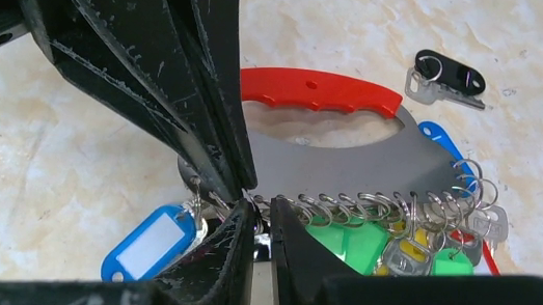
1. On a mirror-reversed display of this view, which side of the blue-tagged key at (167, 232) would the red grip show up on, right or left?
left
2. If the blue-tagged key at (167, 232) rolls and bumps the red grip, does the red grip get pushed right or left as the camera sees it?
right
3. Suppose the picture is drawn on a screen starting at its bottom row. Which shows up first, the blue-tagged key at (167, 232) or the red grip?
the blue-tagged key
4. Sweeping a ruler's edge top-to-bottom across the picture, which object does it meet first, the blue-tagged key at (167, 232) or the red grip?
the red grip
